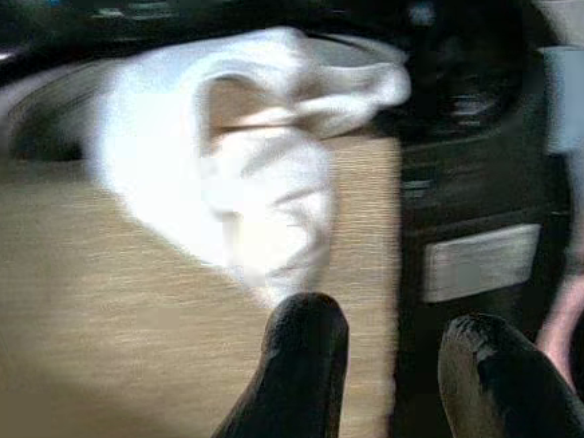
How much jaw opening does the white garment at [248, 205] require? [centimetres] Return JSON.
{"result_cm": 12}
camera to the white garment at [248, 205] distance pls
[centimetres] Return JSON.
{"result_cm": 29}
